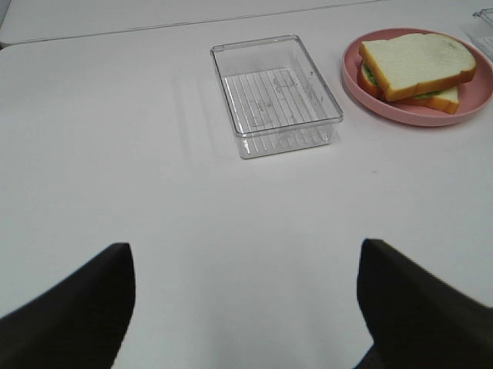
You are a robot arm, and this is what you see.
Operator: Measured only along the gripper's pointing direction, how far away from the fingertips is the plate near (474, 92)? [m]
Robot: 0.353
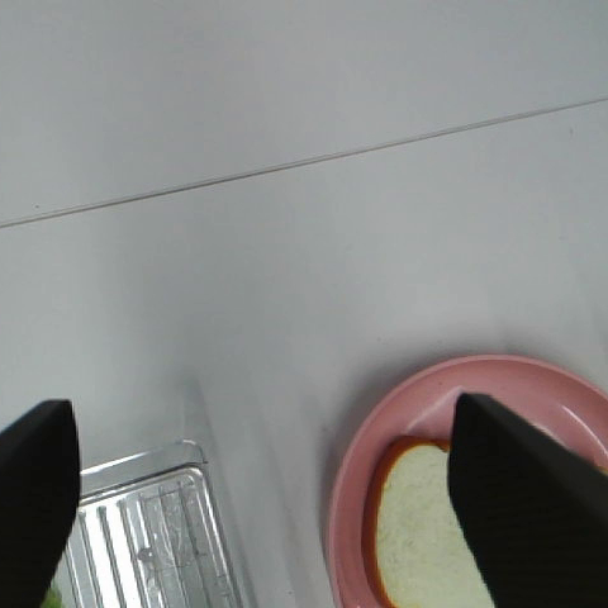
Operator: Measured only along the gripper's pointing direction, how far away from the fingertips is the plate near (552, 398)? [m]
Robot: 0.173
